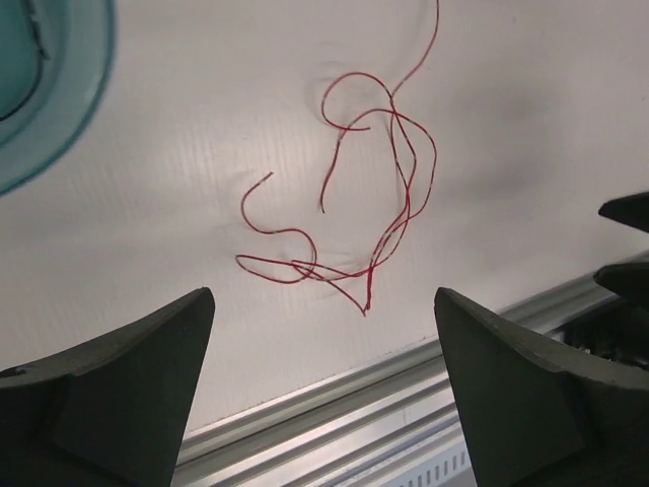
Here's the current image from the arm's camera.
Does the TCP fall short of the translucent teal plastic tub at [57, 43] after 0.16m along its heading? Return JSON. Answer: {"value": false}
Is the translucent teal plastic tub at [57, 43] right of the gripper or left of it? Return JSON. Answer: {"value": "left"}
